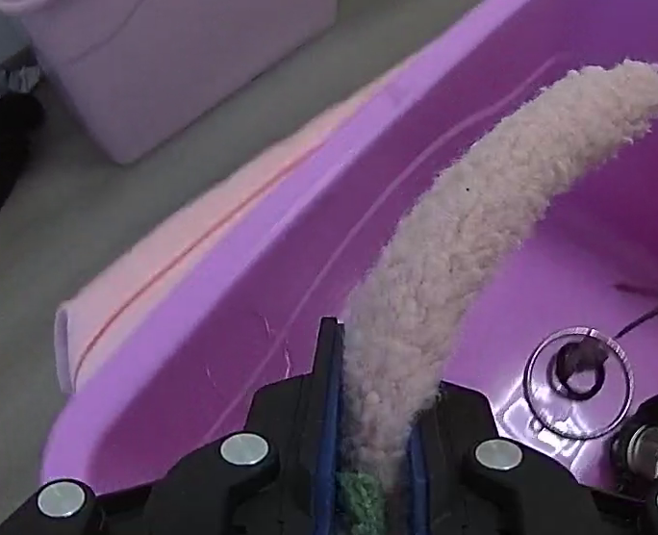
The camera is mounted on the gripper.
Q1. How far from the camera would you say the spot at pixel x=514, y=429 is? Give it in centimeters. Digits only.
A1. 32.5

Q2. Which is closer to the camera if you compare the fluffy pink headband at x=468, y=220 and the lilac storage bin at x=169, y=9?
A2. fluffy pink headband

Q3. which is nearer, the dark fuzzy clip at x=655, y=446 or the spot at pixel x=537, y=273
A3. dark fuzzy clip at x=655, y=446

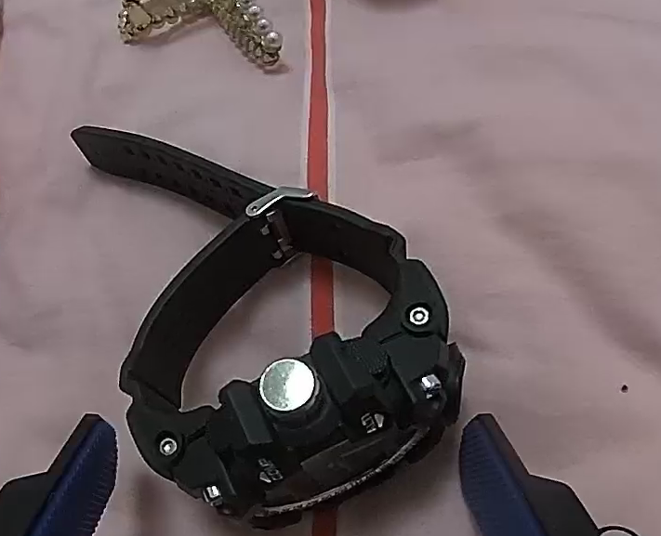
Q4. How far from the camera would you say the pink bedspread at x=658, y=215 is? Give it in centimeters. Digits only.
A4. 13.2

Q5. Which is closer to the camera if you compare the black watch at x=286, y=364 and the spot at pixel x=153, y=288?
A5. black watch at x=286, y=364

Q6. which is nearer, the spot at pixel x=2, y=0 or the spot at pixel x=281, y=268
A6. spot at pixel x=281, y=268

